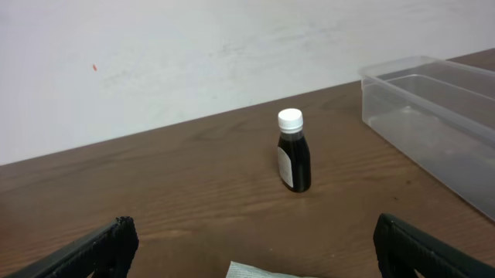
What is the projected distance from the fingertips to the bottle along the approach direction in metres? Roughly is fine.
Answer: Around 0.20 meters.
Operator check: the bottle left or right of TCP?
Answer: Right.
